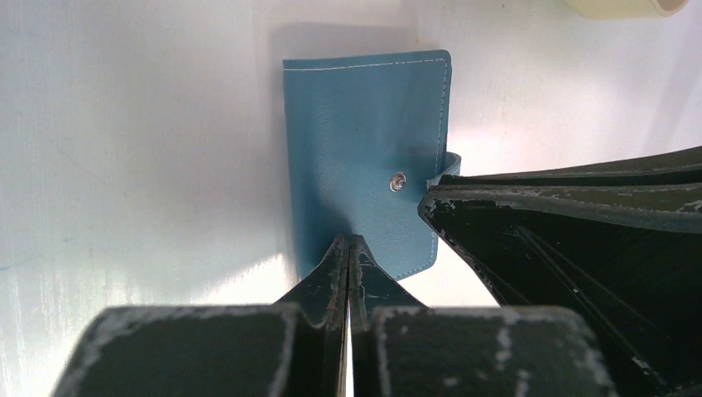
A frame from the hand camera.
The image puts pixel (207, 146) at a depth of 11.3 cm.
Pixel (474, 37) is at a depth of 16.2 cm.
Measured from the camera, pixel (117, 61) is 9.4 cm away.
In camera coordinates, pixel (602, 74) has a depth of 23.7 cm.
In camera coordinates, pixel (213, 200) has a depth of 12.1 cm.
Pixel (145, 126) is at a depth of 10.2 cm.
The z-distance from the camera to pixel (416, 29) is 14.3 cm.
